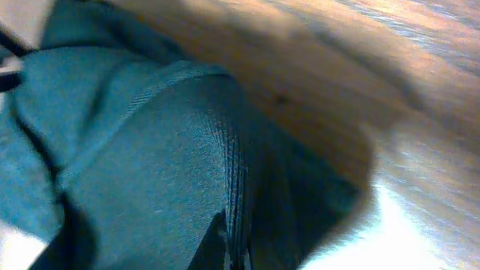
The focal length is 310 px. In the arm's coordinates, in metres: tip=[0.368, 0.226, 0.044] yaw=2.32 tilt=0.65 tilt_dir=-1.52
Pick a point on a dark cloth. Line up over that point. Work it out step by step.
Dark cloth: at (136, 145)
Spot straight below the gripper: (285, 203)
Gap right in the image ≈ -0.050 m
Gap up in the image ≈ 0.025 m
Image right, in the arm's axes = (cos(yaw), sin(yaw)) = (cos(2.32), sin(2.32)) = (-0.681, 0.732)
Image up, in the arm's axes = (-sin(yaw), cos(yaw)) = (-0.732, -0.681)
Move = gap right × image right + gap up × image up = -0.050 × (-0.681, 0.732) + 0.025 × (-0.732, -0.681) = (0.016, -0.054) m
New position = tip + move = (0.368, 0.226) + (0.016, -0.054) = (0.384, 0.172) m
Length of the move = √(0.016² + (-0.054)²) = 0.056 m
Lined up before the move (within 0.02 m)? 0.056 ≥ 0.02, so no
